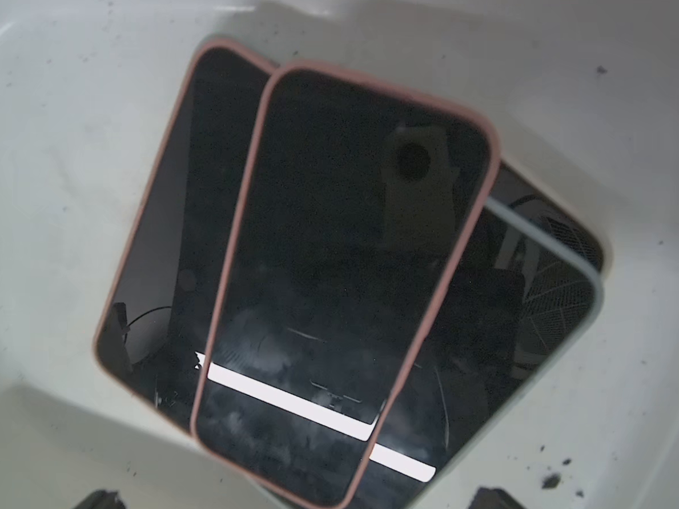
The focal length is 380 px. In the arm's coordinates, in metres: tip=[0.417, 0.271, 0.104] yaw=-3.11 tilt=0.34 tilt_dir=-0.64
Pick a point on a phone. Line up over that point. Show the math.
Phone: pixel (370, 171)
Where the gripper would land: (340, 374)
Error right in the picture: about 0.008 m
Error up in the picture: about 0.071 m
Picture right, in the arm's axes = (cos(yaw), sin(yaw)) = (cos(-3.11), sin(-3.11)) = (-1.000, -0.032)
Picture up, in the arm's axes = (-sin(yaw), cos(yaw)) = (0.032, -1.000)
Move = error right * picture right + error up * picture up = 0.008 * (-1.000, -0.032) + 0.071 * (0.032, -1.000) = (-0.006, -0.071) m
New position = tip + move = (0.417, 0.271) + (-0.006, -0.071) = (0.411, 0.200) m
Length of the move = sqrt((-0.006)^2 + (-0.071)^2) = 0.071 m
Already lined up (within 0.02 m)? 0.071 >= 0.02, so no
